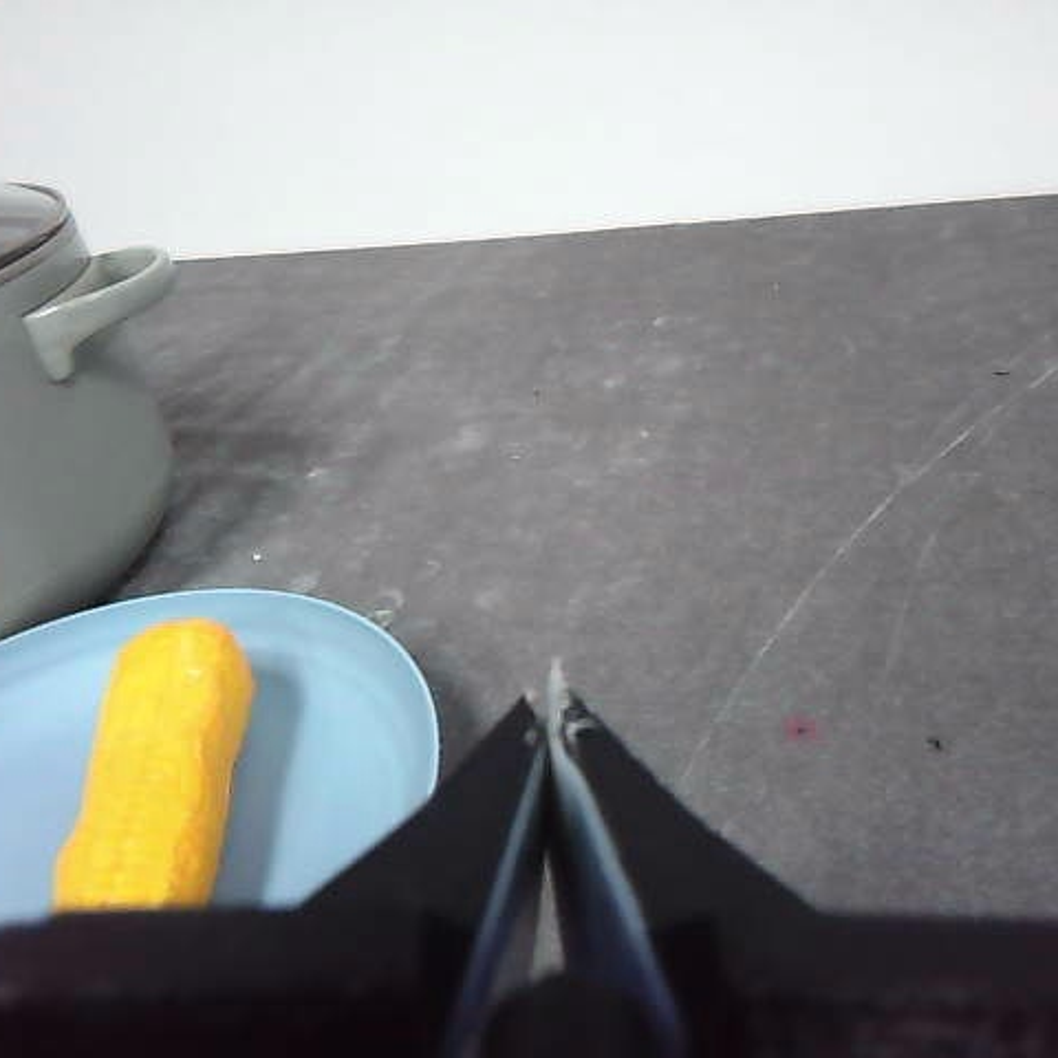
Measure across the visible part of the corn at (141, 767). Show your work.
True span ≈ 3.9 cm
Endpoints: (89, 755), (233, 788)
Span in the image = √((233 − 89)² + (788 − 755)²) = 148 px
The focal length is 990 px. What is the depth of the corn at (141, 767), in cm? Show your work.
Distance from the camera = focal length × true span ÷ span in the image = 990 × 3.9 ÷ 148 = 26.1 cm
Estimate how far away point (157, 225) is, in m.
0.823
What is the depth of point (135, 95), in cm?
76.2
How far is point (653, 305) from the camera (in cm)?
60.4
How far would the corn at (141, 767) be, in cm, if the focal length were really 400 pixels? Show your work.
Distance from the camera = focal length × true span ÷ span in the image = 400 × 3.9 ÷ 148 = 10.5 cm
